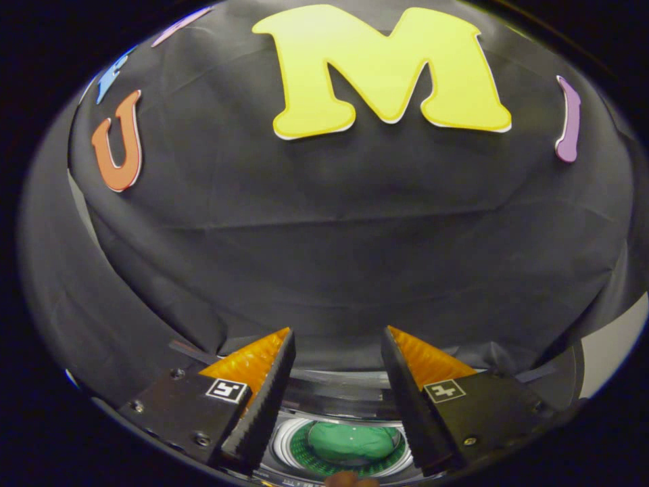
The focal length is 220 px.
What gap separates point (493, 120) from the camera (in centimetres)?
20.0

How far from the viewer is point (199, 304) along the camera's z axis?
707mm

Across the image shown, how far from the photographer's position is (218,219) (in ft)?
1.38

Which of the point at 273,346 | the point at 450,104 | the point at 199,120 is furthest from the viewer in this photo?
the point at 199,120

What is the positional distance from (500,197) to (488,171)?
0.07 meters

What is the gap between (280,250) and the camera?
450 millimetres

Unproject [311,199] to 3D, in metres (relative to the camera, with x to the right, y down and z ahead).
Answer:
(-0.023, -0.084, 0.360)

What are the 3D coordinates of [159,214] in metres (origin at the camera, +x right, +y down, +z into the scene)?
(-0.437, -0.087, 0.441)

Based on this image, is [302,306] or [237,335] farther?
[237,335]

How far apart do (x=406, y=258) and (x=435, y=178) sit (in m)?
0.20

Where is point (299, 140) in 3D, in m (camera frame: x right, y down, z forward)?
(-0.041, -0.179, 0.295)

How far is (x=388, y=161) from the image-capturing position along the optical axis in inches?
11.68

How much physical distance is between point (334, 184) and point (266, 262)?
262mm

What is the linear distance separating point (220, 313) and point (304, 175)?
2.243ft

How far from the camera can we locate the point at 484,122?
208 millimetres

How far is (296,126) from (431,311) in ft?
2.01

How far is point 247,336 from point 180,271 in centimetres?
46.3

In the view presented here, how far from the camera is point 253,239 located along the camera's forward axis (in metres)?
0.44

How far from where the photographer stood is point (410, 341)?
0.12 metres

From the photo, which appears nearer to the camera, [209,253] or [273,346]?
[273,346]

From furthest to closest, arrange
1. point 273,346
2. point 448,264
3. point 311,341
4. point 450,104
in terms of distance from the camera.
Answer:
point 311,341 → point 448,264 → point 450,104 → point 273,346

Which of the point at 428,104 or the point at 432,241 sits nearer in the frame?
the point at 428,104

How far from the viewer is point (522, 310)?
1.657ft
